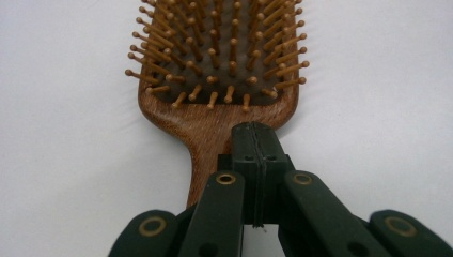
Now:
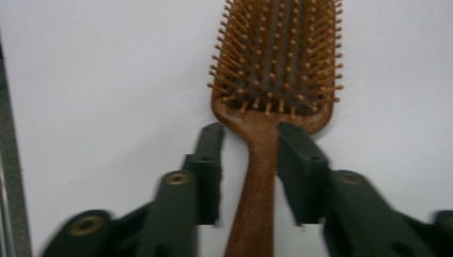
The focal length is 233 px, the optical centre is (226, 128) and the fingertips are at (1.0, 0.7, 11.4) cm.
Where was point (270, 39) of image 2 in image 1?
[208, 2]
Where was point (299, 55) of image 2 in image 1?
[249, 25]
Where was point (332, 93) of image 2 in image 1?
[296, 73]
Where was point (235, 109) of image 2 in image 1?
[169, 104]
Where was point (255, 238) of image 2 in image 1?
out of view
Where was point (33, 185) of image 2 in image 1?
out of view
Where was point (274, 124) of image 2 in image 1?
[223, 121]
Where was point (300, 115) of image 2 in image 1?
[257, 105]
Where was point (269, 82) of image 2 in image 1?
[212, 64]
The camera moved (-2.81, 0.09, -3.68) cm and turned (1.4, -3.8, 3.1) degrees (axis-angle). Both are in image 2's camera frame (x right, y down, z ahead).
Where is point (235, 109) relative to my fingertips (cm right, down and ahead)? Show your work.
Match in image 1: (169, 104)
Lens distortion: small
With the camera's turn undone = (169, 104) rotated by (-1.4, 3.8, -3.1) degrees = (184, 113)
Disparity in x = 184 - 235 = -51 px
Pixels from centre = 184 - 226 = -42 px
Depth = (focal length · move right - pixels from centre · move ahead) / disparity = (233 · (-2.81) - (-42) · (-3.68)) / (-51) = (-654.73 - 154.56) / (-51) = -809.29 / (-51) = 15.9 cm
Right of the camera = (x - centre x) · depth / focal length = (235 - 226) · 15.9 / 233 = 0.6 cm
Down from the camera = (y - centre y) · depth / focal length = (109 - 128) · 15.9 / 233 = -1.3 cm
Offset = (right, down, depth) - fingertips = (0.6, -1.3, 15.9) - (1.0, 0.7, 11.4) = (-0.4, -2.0, 4.5) cm
Between the fingers? no
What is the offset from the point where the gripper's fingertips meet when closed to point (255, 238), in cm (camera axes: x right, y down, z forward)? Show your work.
Match in image 1: out of view, so can't triangulate
Depth ≈ 11.9 cm
Right of the camera = (x - centre x) · depth / focal length = (255 - 226) · 11.9 / 233 = 1.5 cm
Down from the camera = (y - centre y) · depth / focal length = (238 - 128) · 11.9 / 233 = 5.6 cm
Offset = (right, down, depth) - fingertips = (1.5, 5.6, 11.9) - (1.0, 0.7, 11.4) = (0.5, 4.9, 0.5) cm
Between the fingers? no
